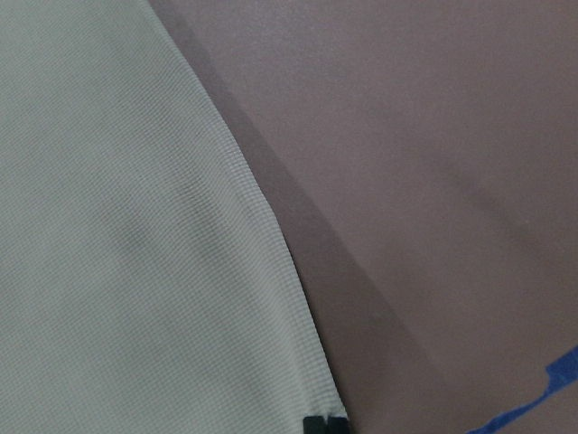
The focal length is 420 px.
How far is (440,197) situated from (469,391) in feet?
0.268

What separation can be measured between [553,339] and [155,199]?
0.186 meters

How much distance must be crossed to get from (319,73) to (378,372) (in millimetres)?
140

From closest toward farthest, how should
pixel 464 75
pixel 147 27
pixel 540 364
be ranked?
pixel 540 364
pixel 464 75
pixel 147 27

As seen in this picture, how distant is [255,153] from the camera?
0.203m

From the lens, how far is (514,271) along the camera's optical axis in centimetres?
17.4

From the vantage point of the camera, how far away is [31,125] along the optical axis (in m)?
0.226

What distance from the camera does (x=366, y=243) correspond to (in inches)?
7.38

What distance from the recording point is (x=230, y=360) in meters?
0.185

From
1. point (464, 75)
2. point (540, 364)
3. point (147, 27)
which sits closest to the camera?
point (540, 364)

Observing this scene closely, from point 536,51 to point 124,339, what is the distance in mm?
229

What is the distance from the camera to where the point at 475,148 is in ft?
0.604

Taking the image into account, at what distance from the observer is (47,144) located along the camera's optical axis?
0.222 meters

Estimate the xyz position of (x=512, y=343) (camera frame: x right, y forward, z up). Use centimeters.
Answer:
(9.1, 17.1, -5.2)

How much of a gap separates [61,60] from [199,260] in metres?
0.139

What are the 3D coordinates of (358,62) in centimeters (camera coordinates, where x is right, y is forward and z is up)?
(3.3, 19.9, 7.3)

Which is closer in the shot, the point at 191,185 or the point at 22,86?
the point at 191,185

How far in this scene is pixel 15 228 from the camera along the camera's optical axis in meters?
0.218

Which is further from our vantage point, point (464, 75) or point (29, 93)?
point (29, 93)

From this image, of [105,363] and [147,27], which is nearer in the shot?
[105,363]

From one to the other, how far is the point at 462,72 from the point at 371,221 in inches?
3.13

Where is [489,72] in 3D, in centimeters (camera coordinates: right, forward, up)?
(9.0, 18.7, 6.4)

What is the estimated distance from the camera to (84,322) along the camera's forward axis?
0.664 ft
